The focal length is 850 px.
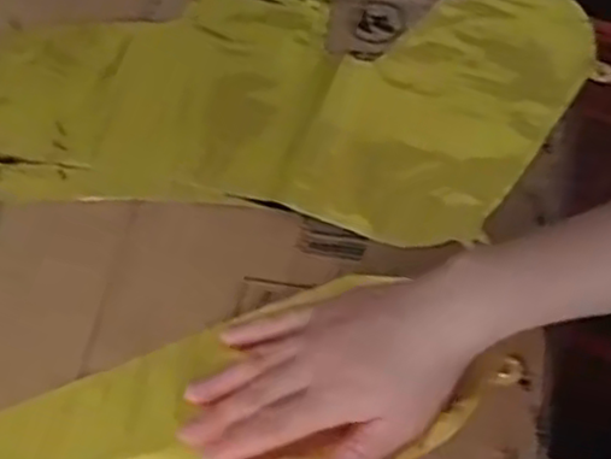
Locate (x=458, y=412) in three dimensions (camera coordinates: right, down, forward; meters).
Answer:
(0.080, 0.096, 0.437)

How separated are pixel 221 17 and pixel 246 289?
0.685 ft

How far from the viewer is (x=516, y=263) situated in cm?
42.4

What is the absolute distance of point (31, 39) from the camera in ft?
2.00

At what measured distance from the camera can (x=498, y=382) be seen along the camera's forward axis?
0.45 meters

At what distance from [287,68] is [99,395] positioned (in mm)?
248

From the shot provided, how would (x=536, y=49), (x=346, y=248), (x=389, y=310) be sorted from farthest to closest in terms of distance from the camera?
(x=536, y=49) → (x=346, y=248) → (x=389, y=310)

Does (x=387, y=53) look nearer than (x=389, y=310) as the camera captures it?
No

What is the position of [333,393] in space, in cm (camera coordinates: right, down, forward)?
(1.4, 8.1, 41.4)

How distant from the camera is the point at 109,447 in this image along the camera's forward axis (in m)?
0.43

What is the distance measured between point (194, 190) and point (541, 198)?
0.21m

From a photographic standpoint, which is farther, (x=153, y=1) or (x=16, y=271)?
(x=153, y=1)

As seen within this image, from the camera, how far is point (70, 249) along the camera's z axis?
51.3 centimetres

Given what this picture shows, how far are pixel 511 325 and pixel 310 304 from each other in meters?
0.11

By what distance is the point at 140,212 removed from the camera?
0.51 metres

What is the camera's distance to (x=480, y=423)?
43.4 cm

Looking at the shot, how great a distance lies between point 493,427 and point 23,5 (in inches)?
17.31

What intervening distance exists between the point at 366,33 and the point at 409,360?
0.841ft

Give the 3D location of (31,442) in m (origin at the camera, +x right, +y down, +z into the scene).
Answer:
(-0.141, 0.110, 0.437)

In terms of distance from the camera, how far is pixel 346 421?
41.0cm

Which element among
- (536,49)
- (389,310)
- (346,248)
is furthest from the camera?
(536,49)

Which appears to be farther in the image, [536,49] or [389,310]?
[536,49]

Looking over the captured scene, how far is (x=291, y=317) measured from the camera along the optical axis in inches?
17.81
